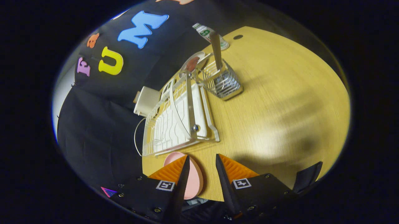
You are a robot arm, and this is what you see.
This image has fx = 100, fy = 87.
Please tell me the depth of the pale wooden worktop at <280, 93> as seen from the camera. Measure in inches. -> Estimated at 7 in.
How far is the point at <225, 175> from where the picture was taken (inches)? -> It's roughly 3 in from the lens.
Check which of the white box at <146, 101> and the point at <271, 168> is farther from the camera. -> The white box at <146, 101> sits farther back.
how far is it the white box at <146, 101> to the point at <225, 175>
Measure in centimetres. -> It's about 68 cm.
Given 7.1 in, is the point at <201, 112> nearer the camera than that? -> no
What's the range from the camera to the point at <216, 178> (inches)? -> 8 in or so.
